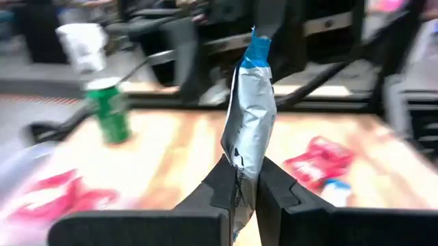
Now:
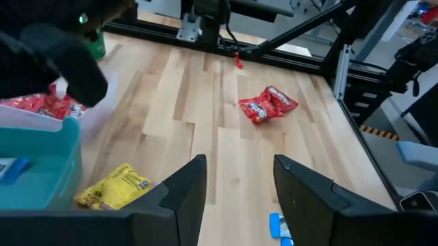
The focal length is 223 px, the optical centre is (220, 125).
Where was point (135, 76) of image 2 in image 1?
[165, 152]
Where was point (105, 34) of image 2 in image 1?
[132, 112]
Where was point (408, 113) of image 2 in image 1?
out of view
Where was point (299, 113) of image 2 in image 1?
[360, 164]
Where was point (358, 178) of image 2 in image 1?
out of view
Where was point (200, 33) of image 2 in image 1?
[228, 92]
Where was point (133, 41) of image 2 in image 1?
[160, 114]
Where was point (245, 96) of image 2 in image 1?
[289, 155]
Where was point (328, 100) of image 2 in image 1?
[391, 142]
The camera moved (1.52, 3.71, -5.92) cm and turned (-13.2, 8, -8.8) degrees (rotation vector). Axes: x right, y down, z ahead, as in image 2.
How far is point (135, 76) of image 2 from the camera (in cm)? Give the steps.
In image 1: (165, 152)
Lens distortion: small
Corrected for the turn = (165, 152) rotated by (13.2, -8, 8.8) degrees = (131, 89)
Shift in y = 89 - 76 = 13 px
Pixels from centre = 89 - 125 = -36 px
Depth = (focal length * move down - pixels from centre * move ahead) / shift = (223 * 3.71 - (-36) * (-5.92)) / 13 = (827.33 - 213.12) / 13 = 614.21 / 13 = 47.2 cm
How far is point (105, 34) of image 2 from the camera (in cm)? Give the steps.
In image 1: (132, 112)
Lens distortion: small
Corrected for the turn = (132, 112) rotated by (13.2, -8, 8.8) degrees = (96, 38)
Shift in x = 96 - 105 = -9 px, too small to triangulate
Depth by eye ≈ 56.7 cm
